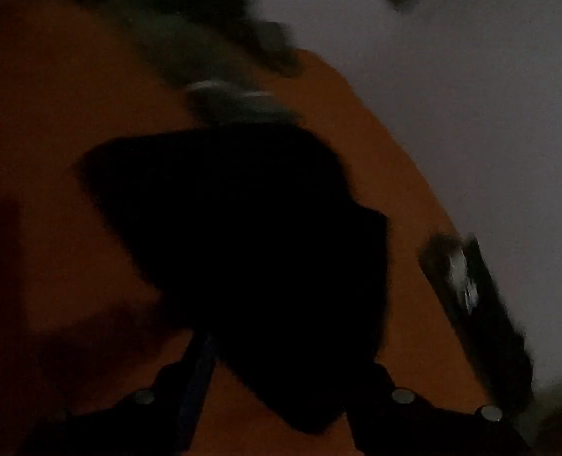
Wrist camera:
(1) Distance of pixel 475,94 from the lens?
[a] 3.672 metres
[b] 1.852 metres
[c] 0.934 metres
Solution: [c]
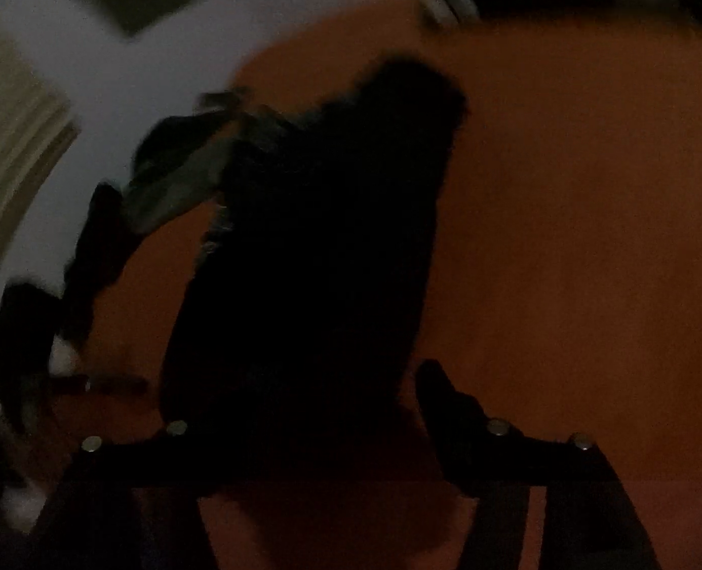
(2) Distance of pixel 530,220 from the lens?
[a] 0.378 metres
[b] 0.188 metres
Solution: [b]
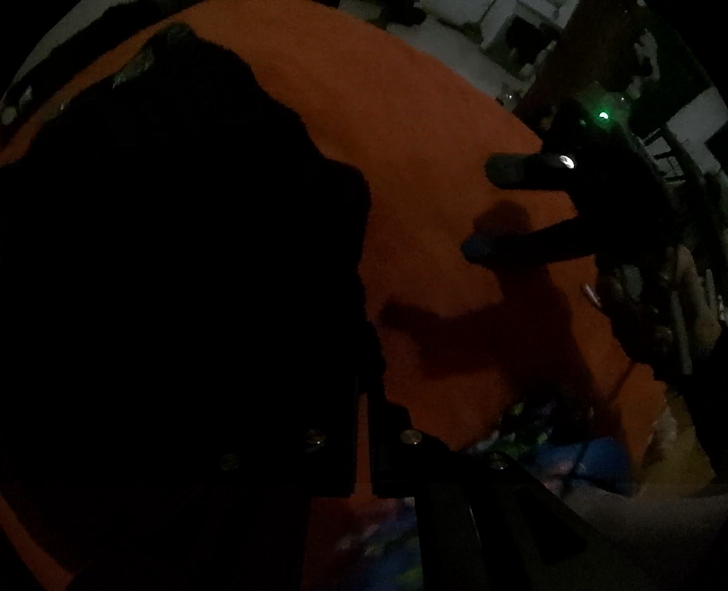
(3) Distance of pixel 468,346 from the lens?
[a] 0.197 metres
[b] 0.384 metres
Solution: [a]
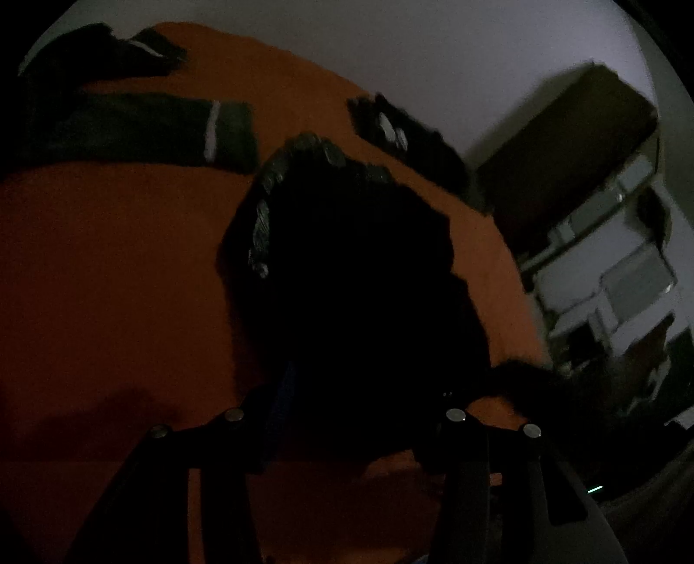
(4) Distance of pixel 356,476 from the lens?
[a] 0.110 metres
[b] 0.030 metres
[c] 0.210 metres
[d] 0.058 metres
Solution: [c]
